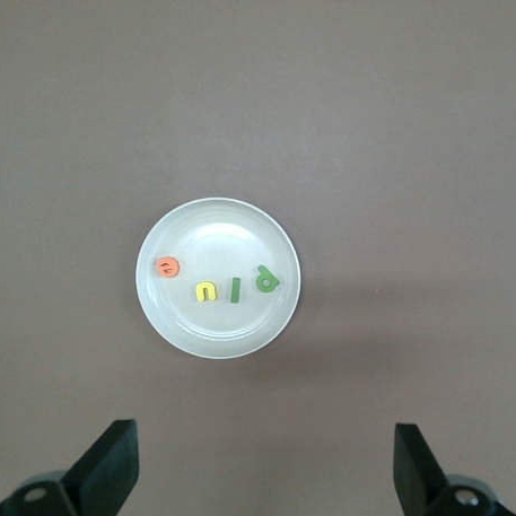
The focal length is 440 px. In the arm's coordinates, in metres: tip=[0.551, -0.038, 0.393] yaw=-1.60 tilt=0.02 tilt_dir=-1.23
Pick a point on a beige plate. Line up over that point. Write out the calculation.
Beige plate: pixel (219, 278)
Where the gripper would land: (281, 287)
Offset right in the picture ≈ -0.077 m
Offset up in the picture ≈ 0.012 m
Picture right, in the arm's axes = (cos(yaw), sin(yaw)) = (cos(-1.60), sin(-1.60)) = (-0.029, -1.000)
Picture up, in the arm's axes = (-sin(yaw), cos(yaw)) = (1.000, -0.029)
Move = offset right × picture right + offset up × picture up = -0.077 × (-0.029, -1.000) + 0.012 × (1.000, -0.029) = (0.014, 0.077) m
New position = tip + move = (0.551, -0.038) + (0.014, 0.077) = (0.565, 0.039) m
Distance to move = √(0.014² + 0.077²) = 0.078 m
Already lined up (within 0.02 m)? 0.078 ≥ 0.02, so no
